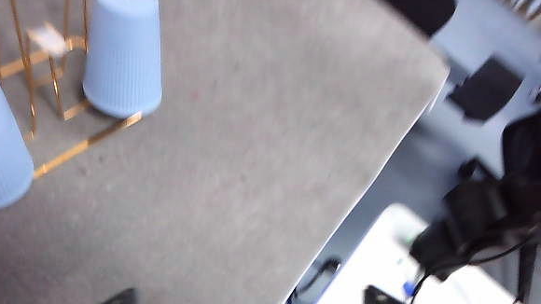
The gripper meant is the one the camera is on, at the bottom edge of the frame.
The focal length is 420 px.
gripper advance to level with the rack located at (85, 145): 35.6 cm
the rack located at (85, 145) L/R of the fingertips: left
